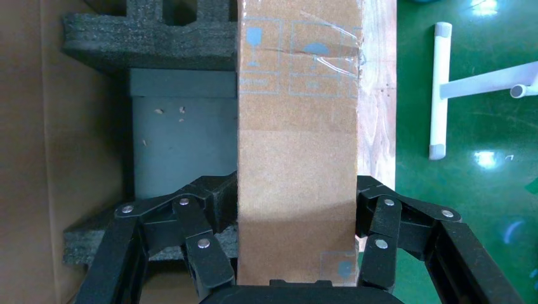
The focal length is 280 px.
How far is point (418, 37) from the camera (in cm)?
117.7
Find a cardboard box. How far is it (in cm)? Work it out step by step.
Pixel: (299, 35)
Edges: (239, 141), (356, 142)
Apparent span = √((356 − 239)² + (142 − 141)²) = 117 px
Real span ≈ 5.1 cm
Distance = focal length × real span / apparent span = 280 × 5.1 / 117 = 12.2 cm
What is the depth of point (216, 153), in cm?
43.6
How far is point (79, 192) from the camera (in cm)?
35.2
